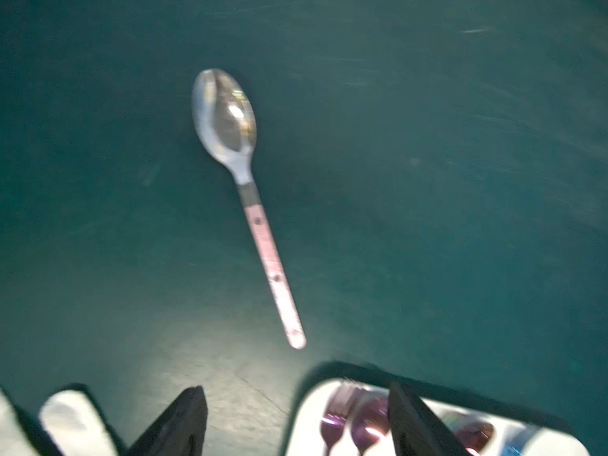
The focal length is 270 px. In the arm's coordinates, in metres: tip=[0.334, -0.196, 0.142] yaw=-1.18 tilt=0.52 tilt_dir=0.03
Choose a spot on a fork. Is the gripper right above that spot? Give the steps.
Fork: at (346, 395)
Spot straight below the gripper: (267, 299)
Error right in the picture ≈ 0.066 m
Error up in the picture ≈ -0.078 m
Picture right, in the arm's axes = (cos(yaw), sin(yaw)) = (cos(-1.18), sin(-1.18)) = (0.381, -0.925)
Picture up, in the arm's axes = (-sin(yaw), cos(yaw)) = (0.925, 0.381)
Move = error right * picture right + error up * picture up = 0.066 * (0.381, -0.925) + (-0.078) * (0.925, 0.381) = (-0.047, -0.091) m
New position = tip + move = (0.334, -0.196) + (-0.047, -0.091) = (0.287, -0.287) m
Length of the move = sqrt((-0.047)^2 + (-0.091)^2) = 0.102 m
Lined up (within 0.02 m)? 0.102 >= 0.02, so no
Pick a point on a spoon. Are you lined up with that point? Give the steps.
Spoon: at (370, 427)
Spot straight below the gripper: (267, 299)
Error right in the picture ≈ 0.083 m
Error up in the picture ≈ -0.100 m
Picture right, in the arm's axes = (cos(yaw), sin(yaw)) = (cos(-1.18), sin(-1.18)) = (0.381, -0.925)
Picture up, in the arm's axes = (-sin(yaw), cos(yaw)) = (0.925, 0.381)
Move = error right * picture right + error up * picture up = 0.083 * (0.381, -0.925) + (-0.100) * (0.925, 0.381) = (-0.061, -0.115) m
New position = tip + move = (0.334, -0.196) + (-0.061, -0.115) = (0.273, -0.311) m
Length of the move = sqrt((-0.061)^2 + (-0.115)^2) = 0.130 m
Lined up (within 0.02 m)? 0.130 >= 0.02, so no
